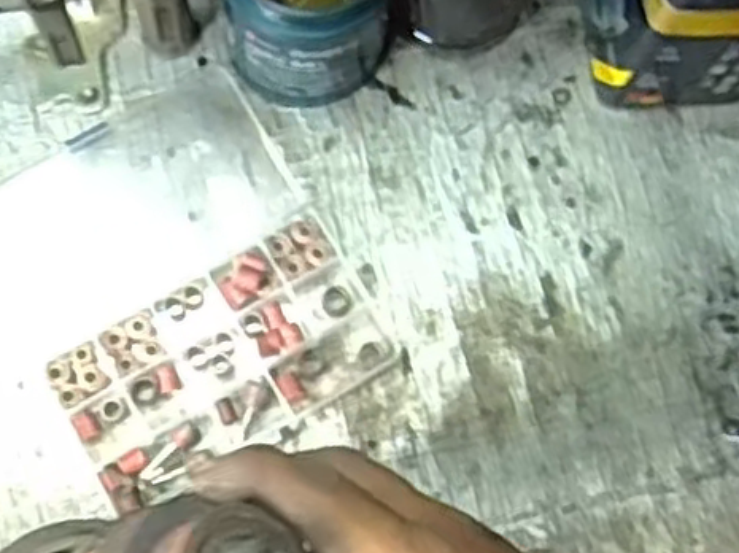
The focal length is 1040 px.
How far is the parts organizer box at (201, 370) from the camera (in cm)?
55.2
